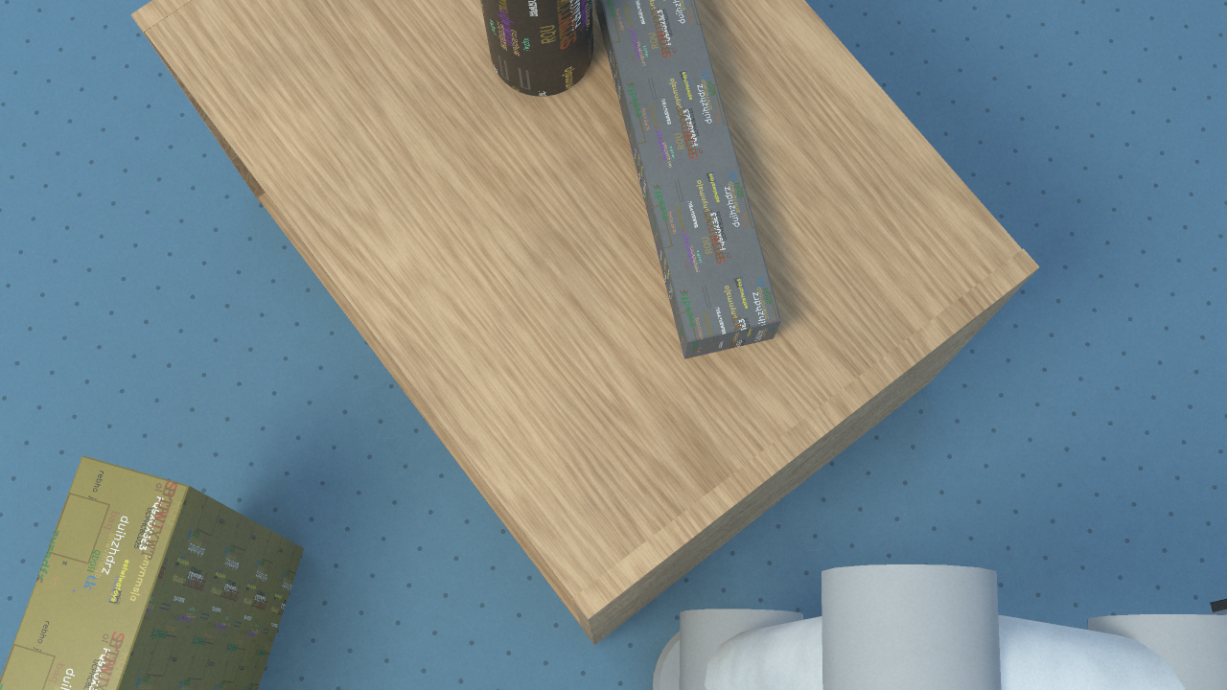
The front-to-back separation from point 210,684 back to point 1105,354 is 6.7 inches.
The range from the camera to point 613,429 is 29.0 inches.
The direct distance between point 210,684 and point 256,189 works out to 13.5 inches.
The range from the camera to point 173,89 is 42.1 inches.
